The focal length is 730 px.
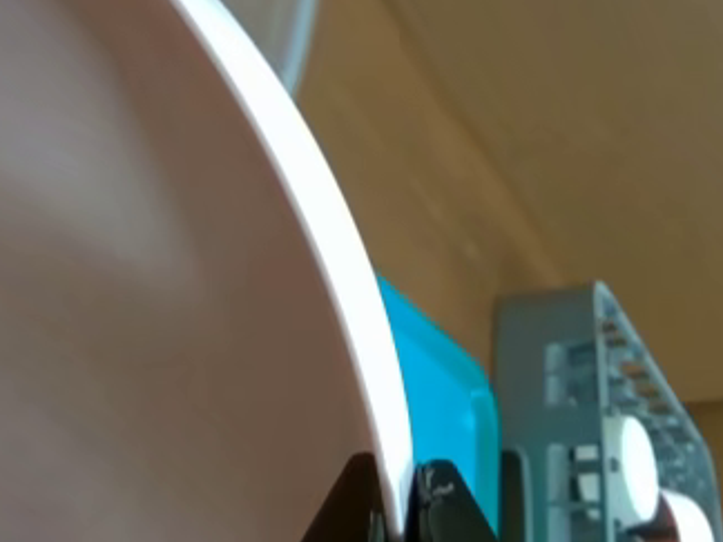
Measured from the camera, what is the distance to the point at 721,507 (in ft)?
3.523

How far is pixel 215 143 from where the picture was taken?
0.303 ft

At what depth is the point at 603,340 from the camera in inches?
25.47

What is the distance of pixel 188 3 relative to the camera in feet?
0.267

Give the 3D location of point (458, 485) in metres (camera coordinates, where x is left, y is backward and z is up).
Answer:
(-0.011, -0.084, -0.025)

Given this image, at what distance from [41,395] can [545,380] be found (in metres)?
0.581

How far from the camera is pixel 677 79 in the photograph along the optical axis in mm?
675

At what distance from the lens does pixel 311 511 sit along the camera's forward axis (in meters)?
0.099

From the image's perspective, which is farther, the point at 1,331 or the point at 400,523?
the point at 1,331

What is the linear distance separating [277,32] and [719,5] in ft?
1.539

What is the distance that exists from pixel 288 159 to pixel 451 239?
572 millimetres

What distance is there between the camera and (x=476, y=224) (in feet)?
2.299

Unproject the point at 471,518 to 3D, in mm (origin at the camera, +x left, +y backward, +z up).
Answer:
(-11, -75, -25)

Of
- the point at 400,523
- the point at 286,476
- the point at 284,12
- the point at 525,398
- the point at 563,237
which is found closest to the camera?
the point at 400,523

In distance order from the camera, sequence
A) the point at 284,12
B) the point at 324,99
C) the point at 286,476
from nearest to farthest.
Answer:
the point at 286,476 → the point at 284,12 → the point at 324,99

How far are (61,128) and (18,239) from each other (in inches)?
0.76

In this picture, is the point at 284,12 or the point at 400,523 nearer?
the point at 400,523

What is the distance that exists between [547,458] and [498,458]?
42mm

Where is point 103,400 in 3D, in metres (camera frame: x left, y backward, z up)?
(0.038, -0.111, -0.019)

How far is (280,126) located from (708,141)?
2.492 feet

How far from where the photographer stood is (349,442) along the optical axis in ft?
0.306

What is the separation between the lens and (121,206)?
10.3 centimetres

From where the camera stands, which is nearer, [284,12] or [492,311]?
[284,12]
